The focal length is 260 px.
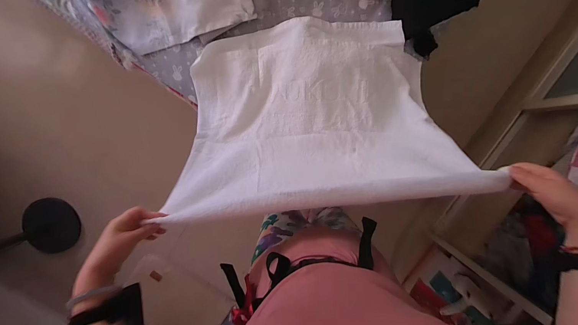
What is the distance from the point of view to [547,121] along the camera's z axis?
3.606 ft

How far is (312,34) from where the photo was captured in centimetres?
72.7

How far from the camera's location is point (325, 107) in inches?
29.09

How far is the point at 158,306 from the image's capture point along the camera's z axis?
133.8 cm

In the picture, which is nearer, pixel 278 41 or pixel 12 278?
pixel 278 41

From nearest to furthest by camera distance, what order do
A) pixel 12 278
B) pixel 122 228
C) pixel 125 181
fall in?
pixel 122 228, pixel 12 278, pixel 125 181

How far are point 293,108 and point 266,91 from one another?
0.101 m

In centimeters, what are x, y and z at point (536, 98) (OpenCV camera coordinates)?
(109.8, -28.5, 115.0)

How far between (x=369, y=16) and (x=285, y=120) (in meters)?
0.410

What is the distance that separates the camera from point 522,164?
18.51 inches

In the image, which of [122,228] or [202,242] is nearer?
[122,228]

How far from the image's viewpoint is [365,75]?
747mm

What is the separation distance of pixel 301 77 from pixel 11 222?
1.514m

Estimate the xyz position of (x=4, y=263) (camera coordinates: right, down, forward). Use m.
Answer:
(-1.301, 0.461, 1.182)

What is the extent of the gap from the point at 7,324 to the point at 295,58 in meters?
1.674

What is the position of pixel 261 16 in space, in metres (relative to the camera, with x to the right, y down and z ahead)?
(-0.081, -0.432, 0.767)

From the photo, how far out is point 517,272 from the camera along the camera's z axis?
3.407ft

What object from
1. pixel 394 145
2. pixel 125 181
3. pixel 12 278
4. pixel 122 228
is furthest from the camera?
pixel 125 181

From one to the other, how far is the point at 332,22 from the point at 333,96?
234mm

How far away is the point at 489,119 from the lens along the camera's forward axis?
52.84 inches

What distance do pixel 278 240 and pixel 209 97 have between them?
1.583ft

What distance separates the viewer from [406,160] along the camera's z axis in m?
0.666

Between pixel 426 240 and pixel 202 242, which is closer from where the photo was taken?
pixel 426 240
